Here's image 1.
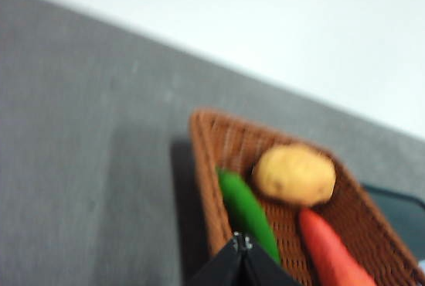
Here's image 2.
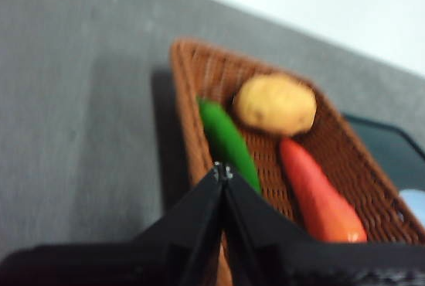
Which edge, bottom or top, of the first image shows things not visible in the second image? Top.
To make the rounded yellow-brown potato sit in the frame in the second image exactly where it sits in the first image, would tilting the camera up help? Yes.
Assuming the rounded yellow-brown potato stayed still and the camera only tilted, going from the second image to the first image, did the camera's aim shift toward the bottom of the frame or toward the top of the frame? Toward the top of the frame.
